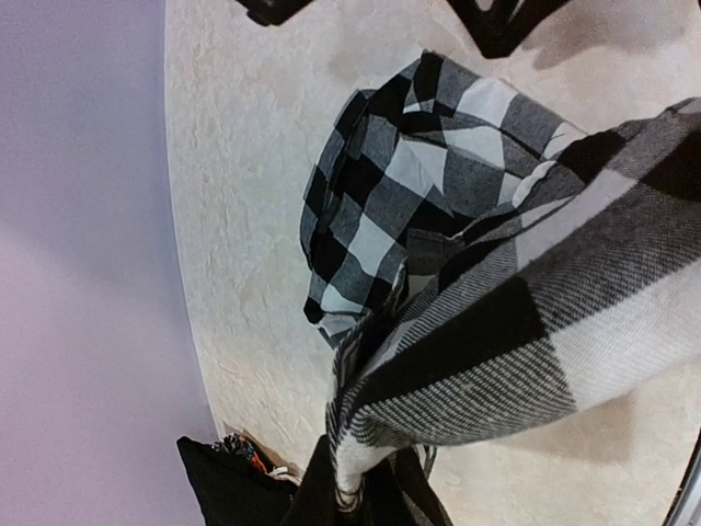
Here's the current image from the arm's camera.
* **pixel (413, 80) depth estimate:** 25 centimeters
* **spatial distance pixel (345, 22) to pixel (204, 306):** 46 centimeters
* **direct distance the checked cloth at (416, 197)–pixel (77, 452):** 67 centimeters
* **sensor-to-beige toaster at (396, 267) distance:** not in view
